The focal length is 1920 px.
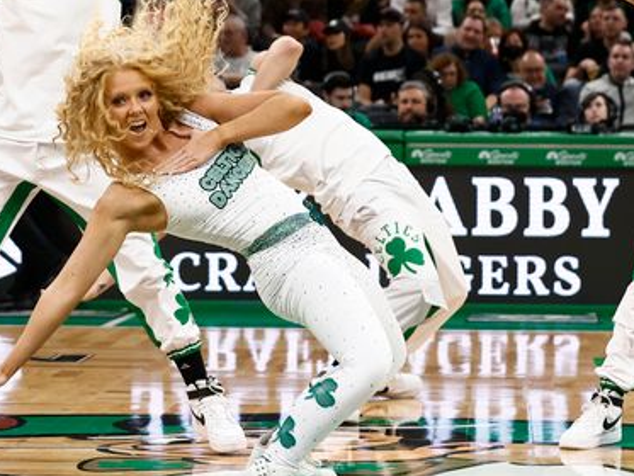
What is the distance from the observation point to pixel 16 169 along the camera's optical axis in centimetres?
692

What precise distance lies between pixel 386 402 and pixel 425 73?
4.84 meters

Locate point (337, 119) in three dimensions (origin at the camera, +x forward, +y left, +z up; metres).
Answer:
(7.81, -0.08, 0.48)

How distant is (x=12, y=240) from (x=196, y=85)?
657cm

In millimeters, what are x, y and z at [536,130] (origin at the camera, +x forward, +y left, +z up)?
(12130, -1379, 680)

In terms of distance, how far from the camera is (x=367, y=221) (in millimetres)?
7578

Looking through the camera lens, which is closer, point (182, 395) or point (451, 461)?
point (451, 461)

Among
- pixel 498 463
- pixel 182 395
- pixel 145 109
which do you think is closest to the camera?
pixel 145 109

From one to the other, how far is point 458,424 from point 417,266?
0.70m

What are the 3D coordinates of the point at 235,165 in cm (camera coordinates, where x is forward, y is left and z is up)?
(575, 24, 22)

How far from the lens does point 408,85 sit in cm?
1222

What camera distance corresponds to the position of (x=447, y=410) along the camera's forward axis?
26.2 feet

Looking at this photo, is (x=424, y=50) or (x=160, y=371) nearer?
(x=160, y=371)

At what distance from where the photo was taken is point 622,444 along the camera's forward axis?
708 centimetres

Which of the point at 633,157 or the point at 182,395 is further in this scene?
the point at 633,157

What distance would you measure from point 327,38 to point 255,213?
27.9 ft

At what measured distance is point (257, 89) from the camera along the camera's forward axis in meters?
6.88

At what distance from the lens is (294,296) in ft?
18.6

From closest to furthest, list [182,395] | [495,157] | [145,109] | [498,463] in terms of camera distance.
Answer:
[145,109], [498,463], [182,395], [495,157]

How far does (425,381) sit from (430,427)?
1.38 meters

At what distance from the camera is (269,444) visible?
571cm

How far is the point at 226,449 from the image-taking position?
691 cm

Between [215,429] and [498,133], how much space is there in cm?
535
